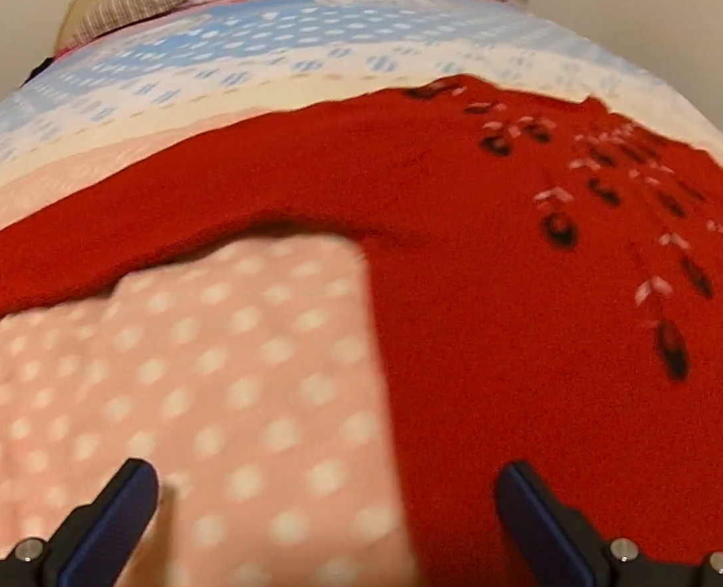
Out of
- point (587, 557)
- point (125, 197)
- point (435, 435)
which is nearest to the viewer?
point (587, 557)

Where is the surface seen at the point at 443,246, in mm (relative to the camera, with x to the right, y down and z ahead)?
(32, -18, 153)

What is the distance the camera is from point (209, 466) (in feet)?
0.324

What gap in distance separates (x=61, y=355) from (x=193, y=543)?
3.86 inches

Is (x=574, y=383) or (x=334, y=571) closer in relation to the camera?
(x=334, y=571)

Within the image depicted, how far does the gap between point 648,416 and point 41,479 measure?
0.206 m

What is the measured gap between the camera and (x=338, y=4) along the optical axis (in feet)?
2.142

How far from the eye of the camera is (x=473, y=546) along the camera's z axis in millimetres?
84

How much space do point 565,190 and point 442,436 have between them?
153mm

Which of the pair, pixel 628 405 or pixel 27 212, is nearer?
pixel 628 405

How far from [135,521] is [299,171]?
0.546 feet

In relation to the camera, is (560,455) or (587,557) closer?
(587,557)

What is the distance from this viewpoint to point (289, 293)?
0.463ft

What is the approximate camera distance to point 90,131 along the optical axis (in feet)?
0.924

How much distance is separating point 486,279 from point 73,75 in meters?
0.811

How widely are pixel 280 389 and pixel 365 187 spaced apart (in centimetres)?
10.5

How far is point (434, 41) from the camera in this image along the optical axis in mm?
417

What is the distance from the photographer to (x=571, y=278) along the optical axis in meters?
0.143

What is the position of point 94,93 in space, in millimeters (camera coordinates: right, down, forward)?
(-308, -254, 368)

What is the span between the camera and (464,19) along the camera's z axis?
22.12 inches

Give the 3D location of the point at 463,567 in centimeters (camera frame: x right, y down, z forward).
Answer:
(2.7, 6.6, 8.1)

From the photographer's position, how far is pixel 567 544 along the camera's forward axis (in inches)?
2.48

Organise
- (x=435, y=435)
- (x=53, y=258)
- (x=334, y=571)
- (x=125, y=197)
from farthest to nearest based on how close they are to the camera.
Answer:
(x=125, y=197)
(x=53, y=258)
(x=435, y=435)
(x=334, y=571)
